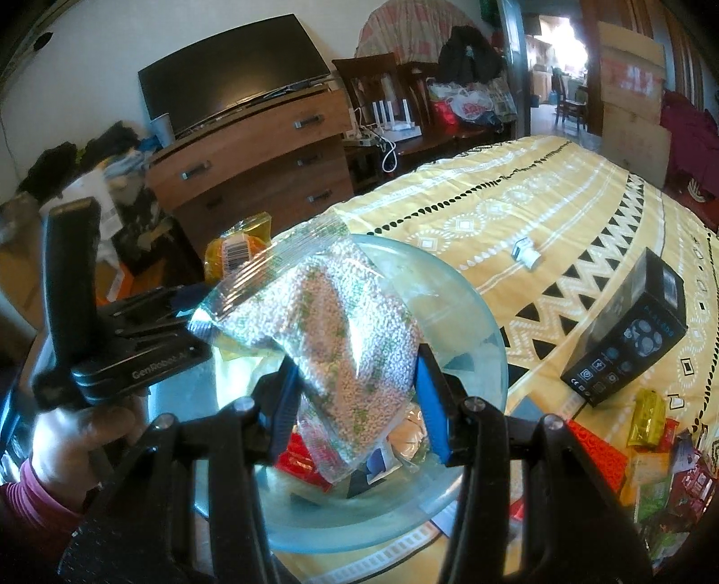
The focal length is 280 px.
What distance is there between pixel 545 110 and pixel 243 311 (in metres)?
5.29

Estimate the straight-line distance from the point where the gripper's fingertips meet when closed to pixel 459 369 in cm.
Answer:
23.4

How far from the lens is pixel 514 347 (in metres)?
0.33

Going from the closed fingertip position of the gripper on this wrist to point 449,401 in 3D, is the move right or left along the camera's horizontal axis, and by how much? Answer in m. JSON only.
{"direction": "right", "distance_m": 0.028}

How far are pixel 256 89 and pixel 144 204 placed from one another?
68.9cm

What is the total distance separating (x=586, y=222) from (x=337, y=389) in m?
0.68

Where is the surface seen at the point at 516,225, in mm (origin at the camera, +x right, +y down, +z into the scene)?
(335, -126, 493)

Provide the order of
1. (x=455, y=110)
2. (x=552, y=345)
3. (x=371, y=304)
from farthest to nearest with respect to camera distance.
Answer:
(x=455, y=110), (x=552, y=345), (x=371, y=304)

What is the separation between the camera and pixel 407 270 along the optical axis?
32.4 cm

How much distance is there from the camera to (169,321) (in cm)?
13.4

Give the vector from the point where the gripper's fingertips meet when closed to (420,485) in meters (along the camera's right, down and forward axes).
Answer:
(0.066, 0.166, 0.091)

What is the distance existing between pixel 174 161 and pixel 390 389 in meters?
0.99

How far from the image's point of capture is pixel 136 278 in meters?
0.83

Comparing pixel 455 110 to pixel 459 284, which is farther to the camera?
pixel 455 110

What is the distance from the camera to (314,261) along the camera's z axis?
10.8 centimetres

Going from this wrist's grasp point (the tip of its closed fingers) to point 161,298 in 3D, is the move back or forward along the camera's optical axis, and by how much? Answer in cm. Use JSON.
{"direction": "forward", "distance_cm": 4.9}

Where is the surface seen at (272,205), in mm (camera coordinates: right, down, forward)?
(-357, -348, 1115)

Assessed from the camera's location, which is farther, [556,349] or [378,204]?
[378,204]

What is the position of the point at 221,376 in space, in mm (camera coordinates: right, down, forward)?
(-197, 133, 356)

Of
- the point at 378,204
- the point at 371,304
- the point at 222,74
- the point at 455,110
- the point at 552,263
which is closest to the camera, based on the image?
the point at 371,304

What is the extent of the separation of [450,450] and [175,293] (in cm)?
21.5

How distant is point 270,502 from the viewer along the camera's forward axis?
23.0 centimetres

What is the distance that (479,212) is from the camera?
0.54 m

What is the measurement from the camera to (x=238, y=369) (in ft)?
1.19

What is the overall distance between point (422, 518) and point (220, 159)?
3.369 ft

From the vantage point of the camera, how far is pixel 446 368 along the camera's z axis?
0.32 metres

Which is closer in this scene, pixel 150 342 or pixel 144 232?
pixel 150 342
